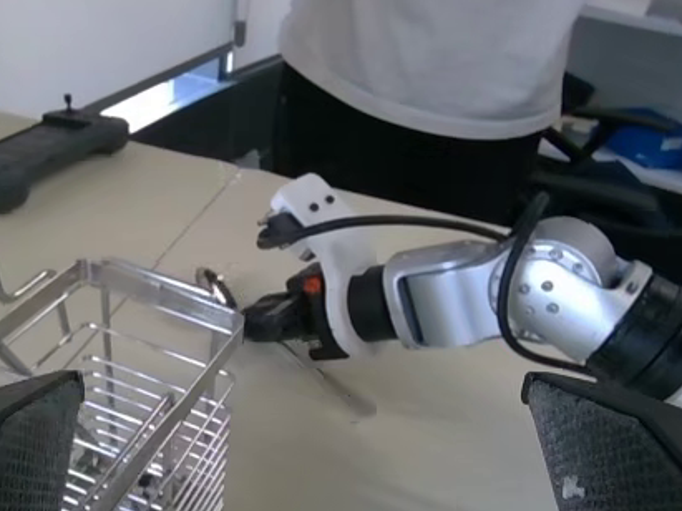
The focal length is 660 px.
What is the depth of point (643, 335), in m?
0.30
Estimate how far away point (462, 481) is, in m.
0.38
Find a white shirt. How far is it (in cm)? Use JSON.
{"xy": [443, 29], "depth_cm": 79.9}
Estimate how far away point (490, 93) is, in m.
0.82
